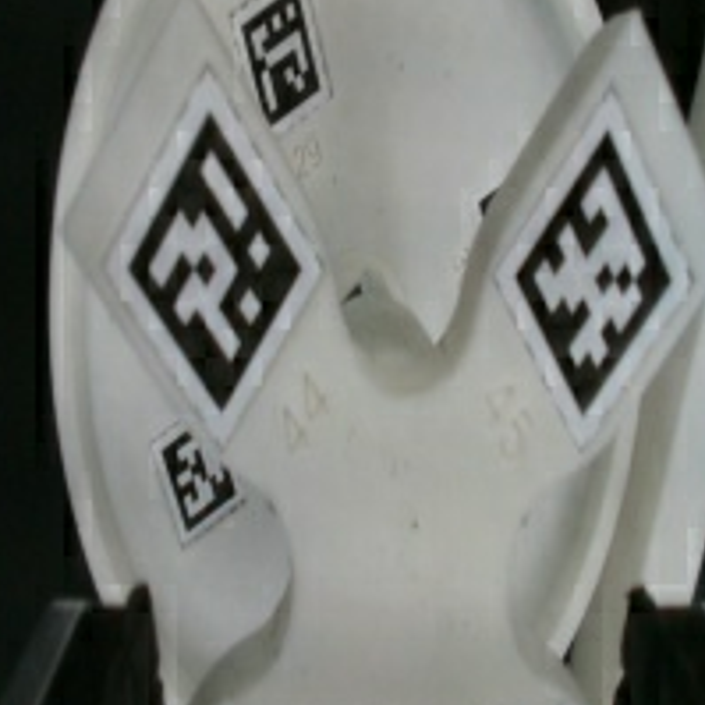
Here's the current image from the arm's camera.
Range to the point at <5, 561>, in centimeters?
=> 21.1
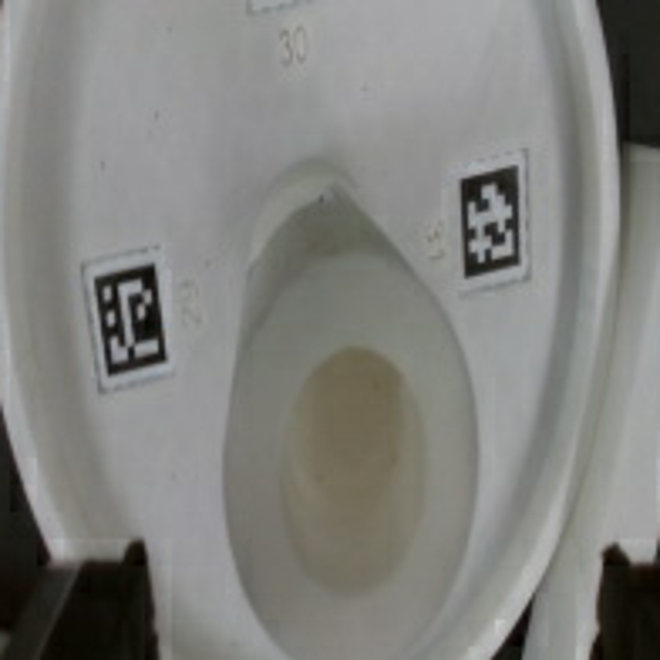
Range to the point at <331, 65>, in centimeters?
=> 17.3
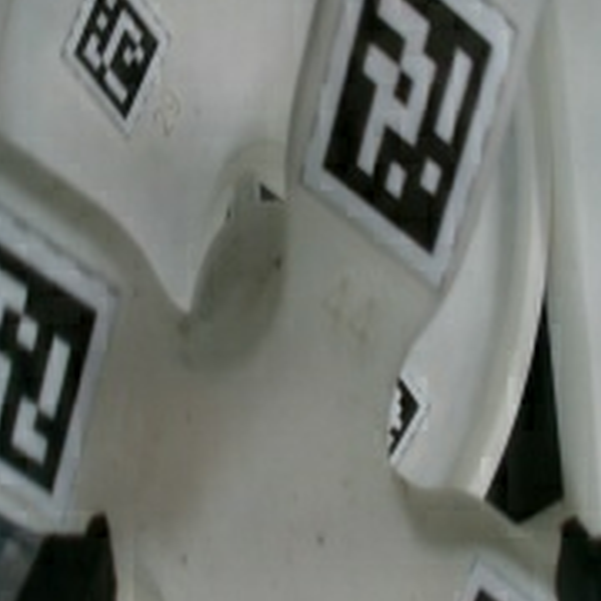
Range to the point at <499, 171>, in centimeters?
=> 19.4
